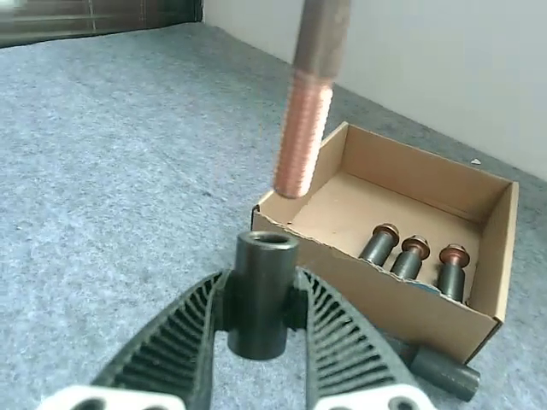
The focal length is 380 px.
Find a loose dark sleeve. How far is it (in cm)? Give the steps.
Pixel: (443, 370)
Endpoints: (436, 386), (451, 359)
Span in the image = √((451 − 436)² + (386 − 359)²) = 31 px
Real span ≈ 1.7 cm
Depth = focal length × real span ÷ span in the image = 380 × 1.7 ÷ 31 = 20.8 cm
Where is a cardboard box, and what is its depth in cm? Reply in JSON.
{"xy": [491, 257], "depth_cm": 26.7}
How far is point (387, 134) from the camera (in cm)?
45.5
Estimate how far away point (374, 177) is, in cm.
36.4
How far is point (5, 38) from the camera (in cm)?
53.5
